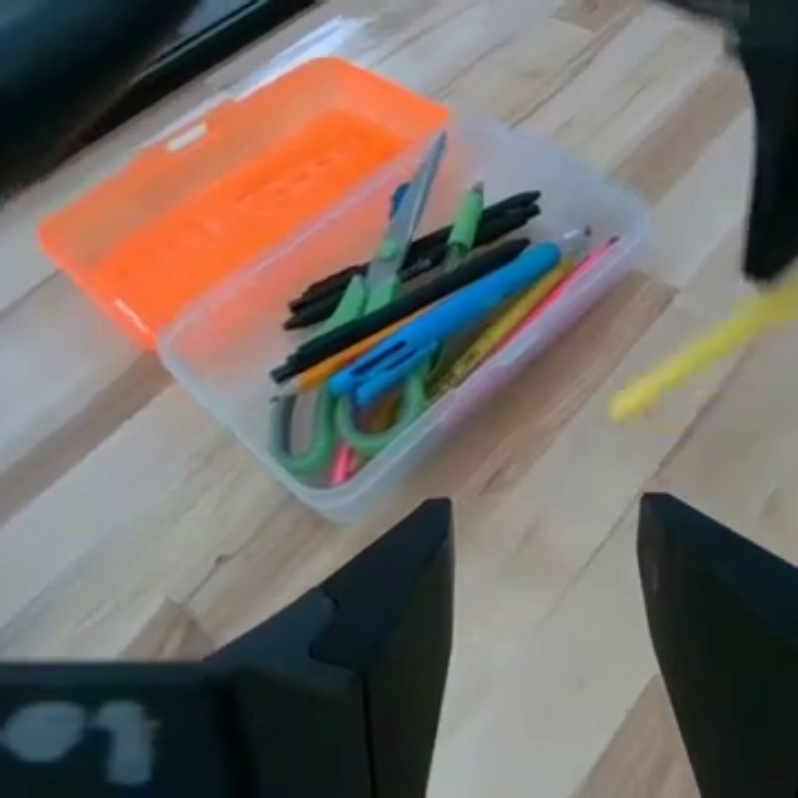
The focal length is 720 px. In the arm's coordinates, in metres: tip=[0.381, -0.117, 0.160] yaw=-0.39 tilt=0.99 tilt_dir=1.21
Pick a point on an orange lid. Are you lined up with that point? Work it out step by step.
Orange lid: pixel (213, 196)
Spot straight below the gripper: (544, 756)
Offset right in the picture ≈ -0.186 m
Offset up in the picture ≈ 0.313 m
Picture right, in the arm's axes = (cos(yaw), sin(yaw)) = (cos(-0.39), sin(-0.39)) = (0.925, -0.380)
Picture up, in the arm's axes = (-sin(yaw), cos(yaw)) = (0.380, 0.925)
Move = offset right * picture right + offset up * picture up = -0.186 * (0.925, -0.380) + 0.313 * (0.380, 0.925) = (-0.053, 0.360) m
New position = tip + move = (0.381, -0.117) + (-0.053, 0.360) = (0.328, 0.243) m
Length of the move = sqrt((-0.053)^2 + 0.360^2) = 0.364 m
Lined up (within 0.02 m)? 0.364 >= 0.02, so no
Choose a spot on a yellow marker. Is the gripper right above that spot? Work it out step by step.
Yellow marker: pixel (781, 307)
Spot straight below the gripper: (544, 756)
Offset right in the picture ≈ 0.124 m
Offset up in the picture ≈ 0.196 m
Picture right, in the arm's axes = (cos(yaw), sin(yaw)) = (cos(-0.39), sin(-0.39)) = (0.925, -0.380)
Picture up, in the arm's axes = (-sin(yaw), cos(yaw)) = (0.380, 0.925)
Move = offset right * picture right + offset up * picture up = 0.124 * (0.925, -0.380) + 0.196 * (0.380, 0.925) = (0.189, 0.134) m
New position = tip + move = (0.381, -0.117) + (0.189, 0.134) = (0.570, 0.017) m
Length of the move = sqrt(0.189^2 + 0.134^2) = 0.232 m
Lined up (within 0.02 m)? 0.232 >= 0.02, so no
